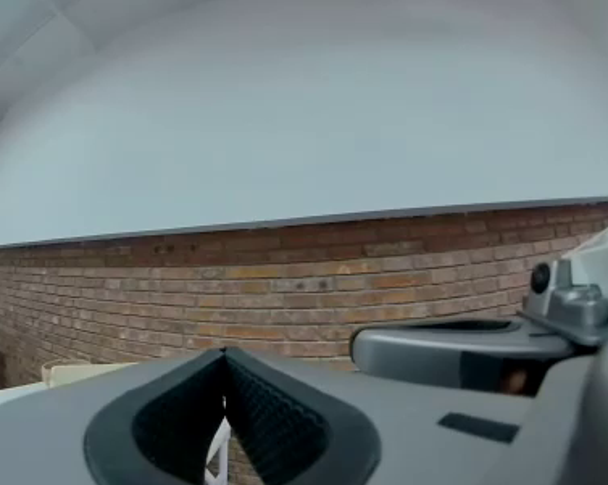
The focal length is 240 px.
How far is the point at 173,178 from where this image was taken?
877 mm

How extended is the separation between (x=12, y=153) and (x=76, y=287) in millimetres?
1559

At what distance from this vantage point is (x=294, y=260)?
952 mm

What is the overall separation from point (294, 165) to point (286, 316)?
560 millimetres

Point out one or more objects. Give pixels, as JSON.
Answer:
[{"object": "basket", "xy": [83, 374]}]

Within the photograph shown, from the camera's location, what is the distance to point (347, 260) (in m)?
0.950

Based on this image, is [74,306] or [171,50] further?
[171,50]

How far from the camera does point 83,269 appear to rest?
3.130ft

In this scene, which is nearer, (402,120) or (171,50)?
(402,120)

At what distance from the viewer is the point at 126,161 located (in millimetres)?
905

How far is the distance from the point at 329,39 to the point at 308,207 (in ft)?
2.803

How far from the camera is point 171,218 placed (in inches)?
33.26

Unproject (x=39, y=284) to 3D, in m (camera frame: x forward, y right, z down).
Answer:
(0.934, -1.628, 0.295)

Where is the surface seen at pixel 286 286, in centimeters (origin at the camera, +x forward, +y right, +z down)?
(93.2, -6.4, 16.6)

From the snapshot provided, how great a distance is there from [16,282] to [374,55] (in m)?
2.599

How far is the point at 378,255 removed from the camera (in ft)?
3.128

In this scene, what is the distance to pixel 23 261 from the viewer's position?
0.965 meters
